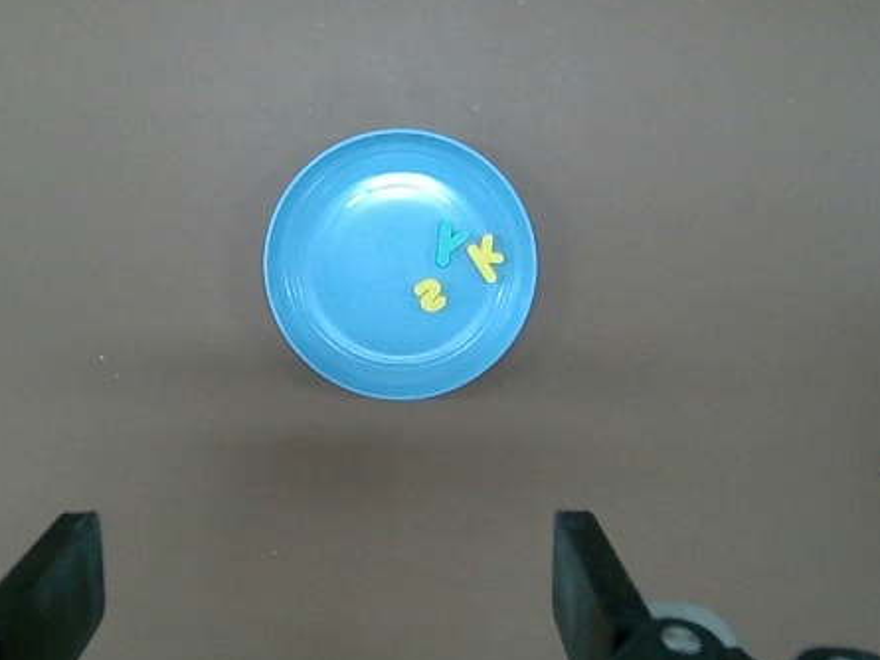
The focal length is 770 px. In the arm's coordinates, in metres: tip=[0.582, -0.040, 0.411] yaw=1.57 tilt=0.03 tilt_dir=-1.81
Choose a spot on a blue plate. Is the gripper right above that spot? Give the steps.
Blue plate: pixel (400, 263)
Spot straight below the gripper: (382, 276)
Error right in the image: about 0.014 m
Error up in the image: about 0.009 m
Image right, in the arm's axes = (cos(yaw), sin(yaw)) = (cos(1.57), sin(1.57)) = (0.001, 1.000)
Image up, in the arm's axes = (-sin(yaw), cos(yaw)) = (-1.000, 0.001)
Move = error right * image right + error up * image up = 0.014 * (0.001, 1.000) + 0.009 * (-1.000, 0.001) = (-0.009, 0.014) m
New position = tip + move = (0.582, -0.040) + (-0.009, 0.014) = (0.573, -0.026) m
Length of the move = sqrt((-0.009)^2 + 0.014^2) = 0.017 m
Lined up (within 0.02 m)? 0.017 < 0.02, so yes
